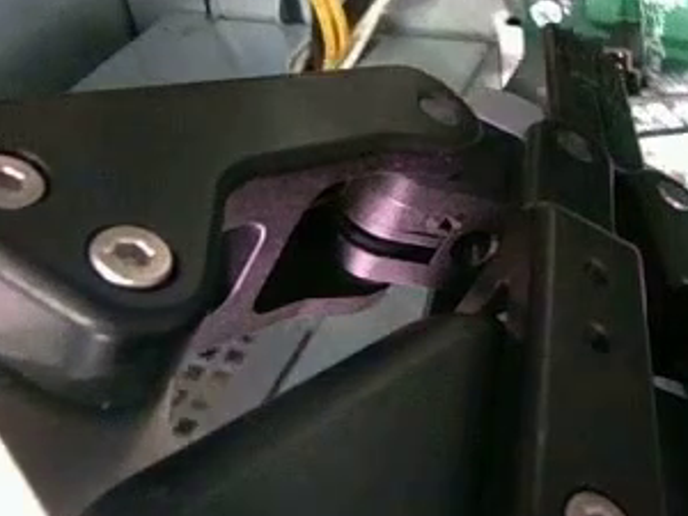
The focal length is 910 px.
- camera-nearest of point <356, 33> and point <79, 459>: point <79, 459>
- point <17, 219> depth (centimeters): 7.4
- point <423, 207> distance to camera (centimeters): 11.2
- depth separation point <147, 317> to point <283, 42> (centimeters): 13.9
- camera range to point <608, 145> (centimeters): 13.0
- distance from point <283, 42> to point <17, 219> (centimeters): 14.5
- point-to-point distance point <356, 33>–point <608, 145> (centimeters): 7.2
